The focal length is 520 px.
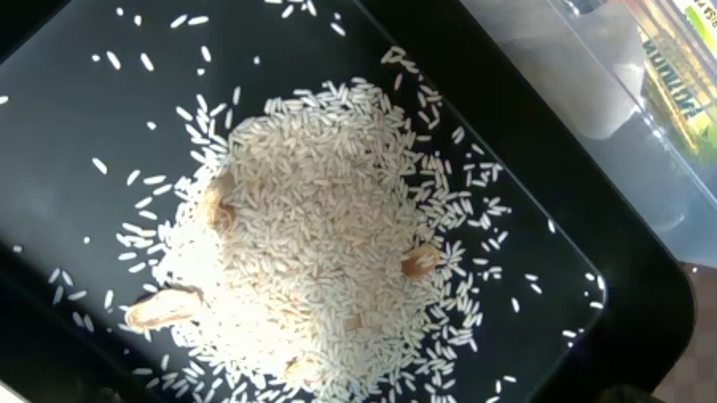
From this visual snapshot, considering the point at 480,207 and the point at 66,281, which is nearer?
the point at 66,281

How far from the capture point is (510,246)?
0.230m

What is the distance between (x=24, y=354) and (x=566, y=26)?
21.5 centimetres

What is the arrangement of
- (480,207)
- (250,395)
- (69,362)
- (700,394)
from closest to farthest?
(69,362), (250,395), (480,207), (700,394)

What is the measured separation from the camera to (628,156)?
206 mm

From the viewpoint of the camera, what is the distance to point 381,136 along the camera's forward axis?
0.215 metres

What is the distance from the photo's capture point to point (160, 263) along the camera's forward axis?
194 millimetres

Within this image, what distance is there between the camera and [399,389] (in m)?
0.218

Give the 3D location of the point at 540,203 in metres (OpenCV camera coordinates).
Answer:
(0.082, 0.001, 0.233)

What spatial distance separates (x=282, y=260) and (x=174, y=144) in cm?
6.0

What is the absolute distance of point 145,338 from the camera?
0.194m

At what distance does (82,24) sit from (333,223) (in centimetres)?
11.7

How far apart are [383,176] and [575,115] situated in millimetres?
79

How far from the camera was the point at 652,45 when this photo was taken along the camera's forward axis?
0.157m

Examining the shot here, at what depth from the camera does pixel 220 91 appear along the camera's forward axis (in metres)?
0.200

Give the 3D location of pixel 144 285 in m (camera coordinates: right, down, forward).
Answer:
(-0.081, 0.032, 0.193)

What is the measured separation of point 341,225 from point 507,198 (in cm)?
7.6

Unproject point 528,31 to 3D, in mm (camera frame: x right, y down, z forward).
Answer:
(62, -62, 193)

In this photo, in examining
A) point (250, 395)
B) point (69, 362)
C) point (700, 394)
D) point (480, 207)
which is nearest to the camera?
point (69, 362)

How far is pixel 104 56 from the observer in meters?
0.191

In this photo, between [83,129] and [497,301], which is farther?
[497,301]

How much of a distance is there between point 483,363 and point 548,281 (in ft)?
0.159

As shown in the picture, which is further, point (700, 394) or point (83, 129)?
point (700, 394)
